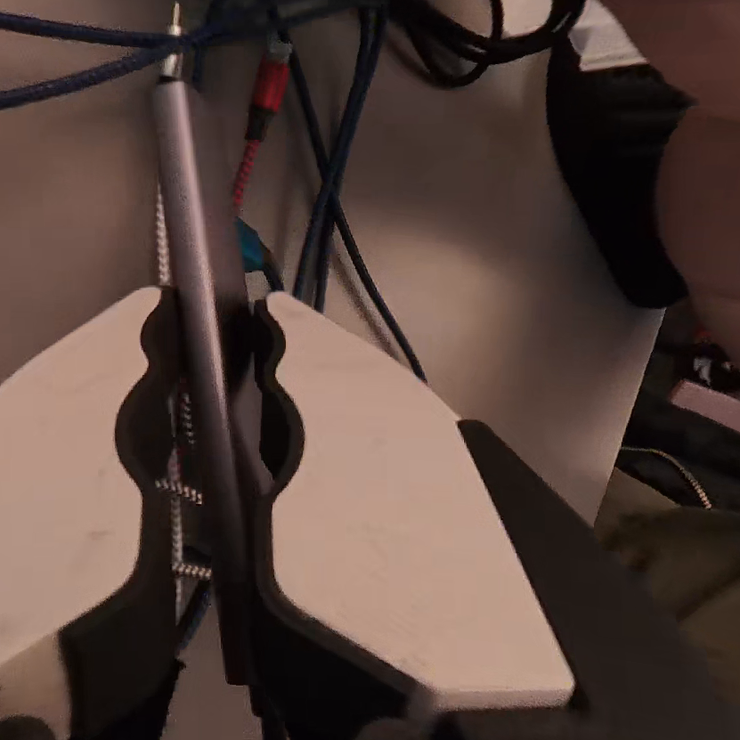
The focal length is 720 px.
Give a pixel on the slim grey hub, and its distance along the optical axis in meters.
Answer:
(196,280), 0.120 meters

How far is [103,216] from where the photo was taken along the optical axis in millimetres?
176

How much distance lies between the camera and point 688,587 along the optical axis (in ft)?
1.481

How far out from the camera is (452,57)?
0.284 metres

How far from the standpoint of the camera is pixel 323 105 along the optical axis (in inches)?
9.28

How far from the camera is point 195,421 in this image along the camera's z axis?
0.395ft

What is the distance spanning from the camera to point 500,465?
0.306 ft

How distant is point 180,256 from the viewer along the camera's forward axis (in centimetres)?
12.1
